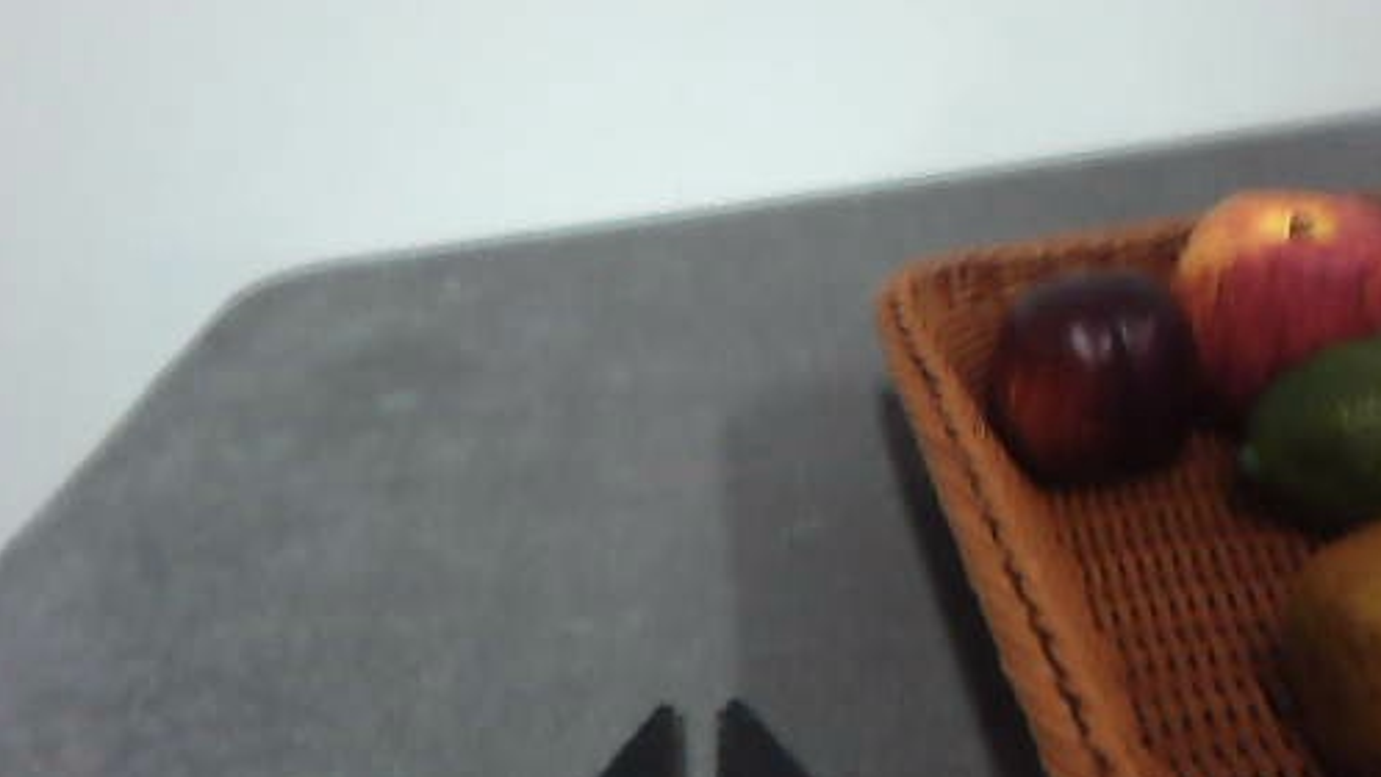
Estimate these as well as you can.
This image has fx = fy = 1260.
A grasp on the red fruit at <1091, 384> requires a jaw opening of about 0.060 m.
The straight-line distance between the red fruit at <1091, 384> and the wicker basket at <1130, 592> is 0.061 m.
